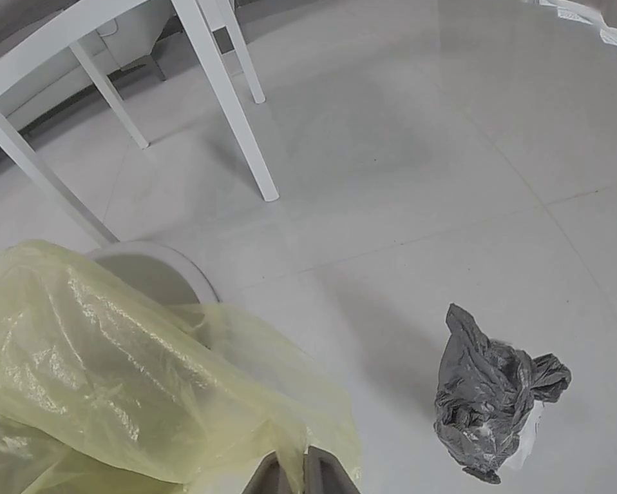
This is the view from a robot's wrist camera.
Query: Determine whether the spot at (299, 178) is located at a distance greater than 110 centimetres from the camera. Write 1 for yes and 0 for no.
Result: 0
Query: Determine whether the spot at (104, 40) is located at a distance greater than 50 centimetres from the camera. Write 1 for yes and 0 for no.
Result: 1
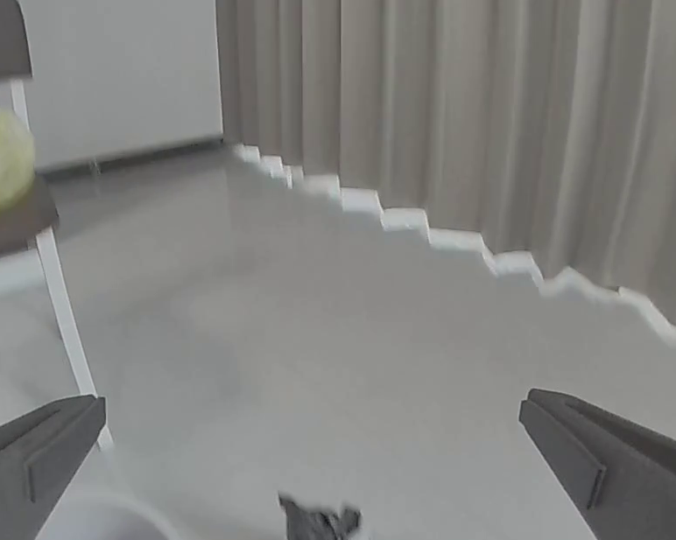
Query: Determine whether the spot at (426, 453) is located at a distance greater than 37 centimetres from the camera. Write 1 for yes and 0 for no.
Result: 1
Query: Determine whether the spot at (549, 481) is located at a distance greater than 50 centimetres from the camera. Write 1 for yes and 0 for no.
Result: 1
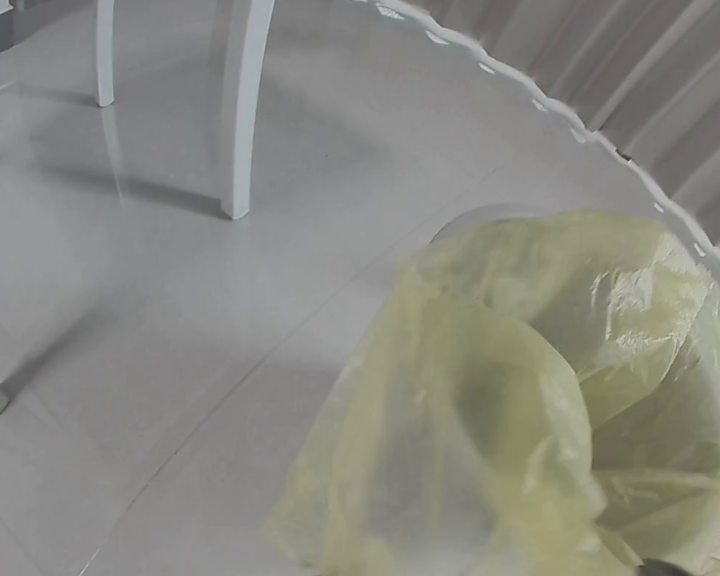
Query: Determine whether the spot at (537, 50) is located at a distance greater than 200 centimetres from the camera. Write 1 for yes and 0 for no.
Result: 0
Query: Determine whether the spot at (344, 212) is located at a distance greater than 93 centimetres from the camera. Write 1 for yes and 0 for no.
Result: 0
